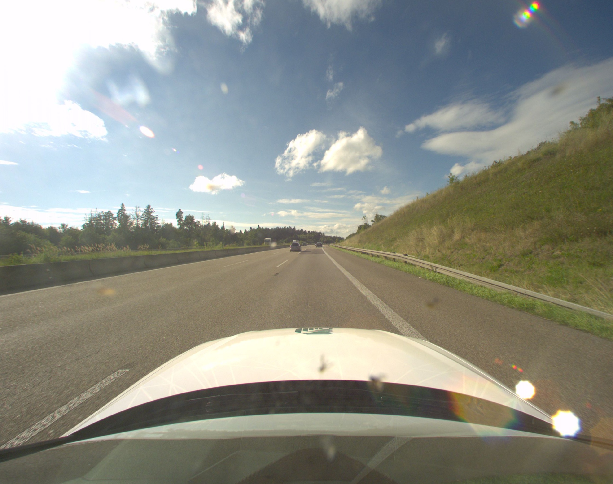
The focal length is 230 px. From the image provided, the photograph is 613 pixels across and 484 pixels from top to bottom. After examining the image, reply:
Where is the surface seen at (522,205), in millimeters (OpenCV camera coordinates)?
(12222, -1994, 13238)

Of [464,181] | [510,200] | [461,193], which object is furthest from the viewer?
[464,181]

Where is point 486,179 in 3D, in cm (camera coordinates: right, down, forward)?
(1735, -596, 2260)

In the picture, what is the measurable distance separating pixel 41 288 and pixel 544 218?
793 inches

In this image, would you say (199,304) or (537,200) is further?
(537,200)

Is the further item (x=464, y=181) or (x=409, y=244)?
(x=464, y=181)

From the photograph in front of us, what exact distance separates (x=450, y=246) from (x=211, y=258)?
2125 cm

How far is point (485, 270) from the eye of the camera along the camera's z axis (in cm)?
1001

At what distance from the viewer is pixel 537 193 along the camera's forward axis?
1341 cm

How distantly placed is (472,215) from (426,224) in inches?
144

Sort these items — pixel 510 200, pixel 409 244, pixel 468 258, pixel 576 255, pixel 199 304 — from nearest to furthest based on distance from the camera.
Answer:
pixel 199 304 < pixel 576 255 < pixel 468 258 < pixel 510 200 < pixel 409 244

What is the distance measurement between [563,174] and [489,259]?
8.07 metres

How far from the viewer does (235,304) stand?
5775 mm

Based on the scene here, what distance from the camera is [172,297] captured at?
667 centimetres

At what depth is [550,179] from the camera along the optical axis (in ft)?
45.2

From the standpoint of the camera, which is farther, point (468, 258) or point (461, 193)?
point (461, 193)

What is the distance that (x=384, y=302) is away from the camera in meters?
5.75

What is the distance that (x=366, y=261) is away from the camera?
1785 cm

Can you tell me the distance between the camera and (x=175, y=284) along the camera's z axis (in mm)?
8669

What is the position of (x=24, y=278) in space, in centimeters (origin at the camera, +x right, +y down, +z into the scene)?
(-1071, 140, 857)

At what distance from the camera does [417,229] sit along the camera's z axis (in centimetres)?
2126

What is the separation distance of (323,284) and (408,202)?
3674 centimetres

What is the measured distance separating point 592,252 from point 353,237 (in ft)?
151
